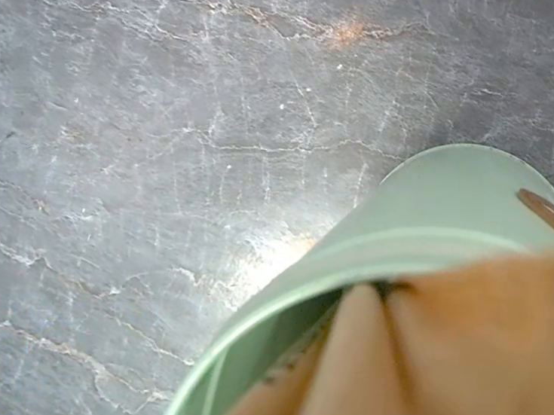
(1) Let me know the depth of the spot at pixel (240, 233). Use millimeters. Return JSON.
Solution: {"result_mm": 272}
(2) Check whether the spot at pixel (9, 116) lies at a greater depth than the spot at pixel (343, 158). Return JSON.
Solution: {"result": true}
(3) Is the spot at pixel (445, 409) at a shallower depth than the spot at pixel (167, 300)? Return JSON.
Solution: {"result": true}
